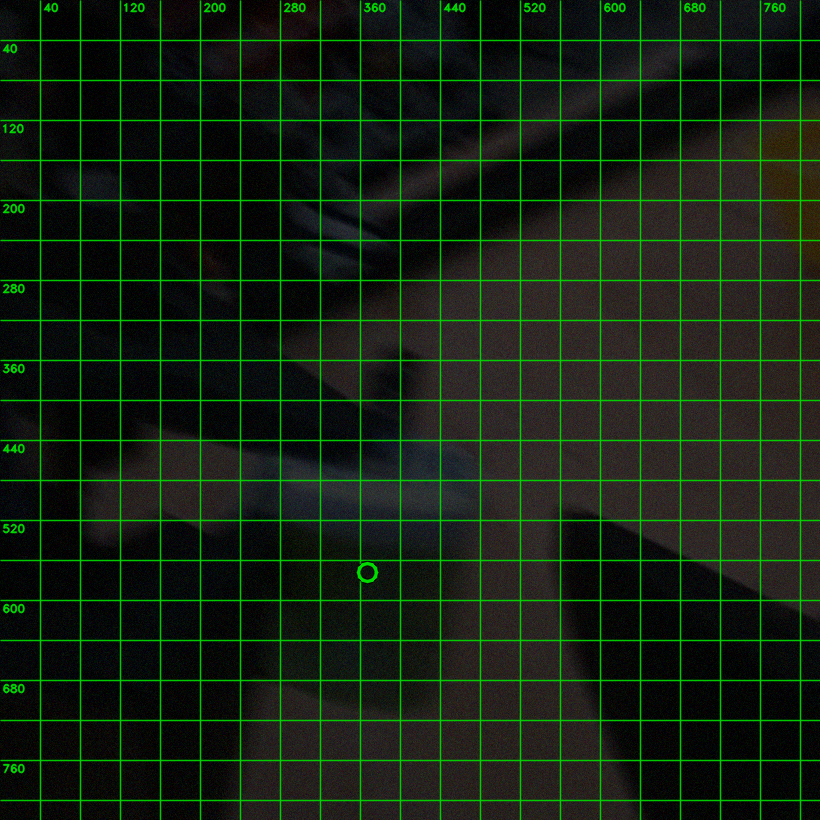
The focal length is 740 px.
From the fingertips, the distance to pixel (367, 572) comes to 1 cm.
